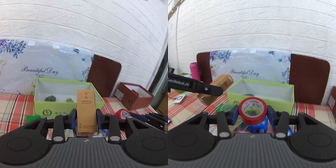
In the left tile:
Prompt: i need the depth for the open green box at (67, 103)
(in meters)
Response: 0.321 m

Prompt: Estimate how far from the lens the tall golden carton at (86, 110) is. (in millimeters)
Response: 141 mm

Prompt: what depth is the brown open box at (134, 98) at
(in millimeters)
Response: 505 mm

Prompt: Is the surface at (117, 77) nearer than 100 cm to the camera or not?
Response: yes

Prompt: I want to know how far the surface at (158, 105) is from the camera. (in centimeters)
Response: 118.8 cm

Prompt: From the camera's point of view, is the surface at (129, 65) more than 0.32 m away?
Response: yes

